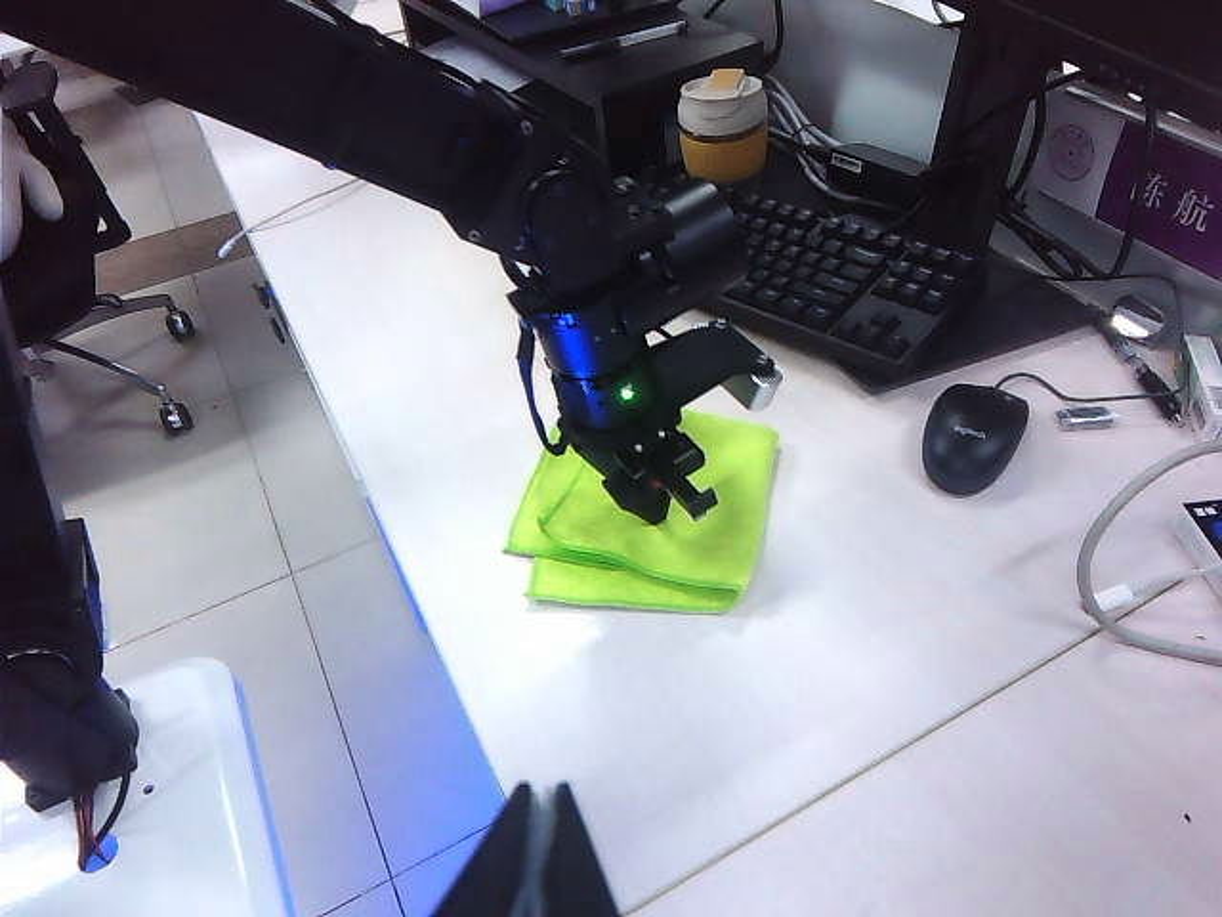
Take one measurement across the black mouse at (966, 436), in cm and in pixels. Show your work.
True size: about 5.9 cm
Opposite edges: (928, 417), (1010, 458)
Apparent size = sqrt((1010 - 928)^2 + (458 - 417)^2) = 92 px
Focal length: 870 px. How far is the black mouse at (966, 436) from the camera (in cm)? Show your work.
Distance from the camera = focal length * true size / apparent size = 870 * 5.9 / 92 = 55.8 cm
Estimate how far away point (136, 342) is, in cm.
219.5
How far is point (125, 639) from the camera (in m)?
1.523
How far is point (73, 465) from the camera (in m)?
1.863
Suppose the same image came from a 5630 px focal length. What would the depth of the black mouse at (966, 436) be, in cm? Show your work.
Distance from the camera = focal length * true size / apparent size = 5630 * 5.9 / 92 = 361.1 cm
